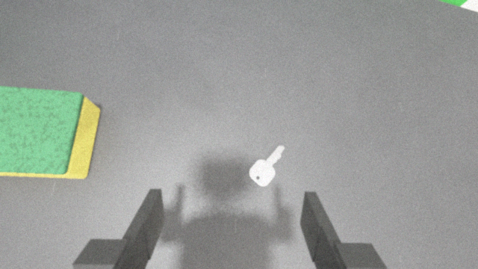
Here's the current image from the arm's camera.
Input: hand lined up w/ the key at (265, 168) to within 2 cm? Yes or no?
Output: No.
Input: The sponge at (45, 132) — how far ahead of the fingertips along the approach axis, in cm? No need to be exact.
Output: 6 cm ahead.
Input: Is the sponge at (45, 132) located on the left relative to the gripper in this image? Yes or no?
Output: Yes.
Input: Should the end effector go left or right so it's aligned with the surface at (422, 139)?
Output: Right!
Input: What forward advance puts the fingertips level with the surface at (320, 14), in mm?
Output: It's 216 mm.
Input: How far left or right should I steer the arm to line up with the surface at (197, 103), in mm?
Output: I'd say 38 mm to the left.
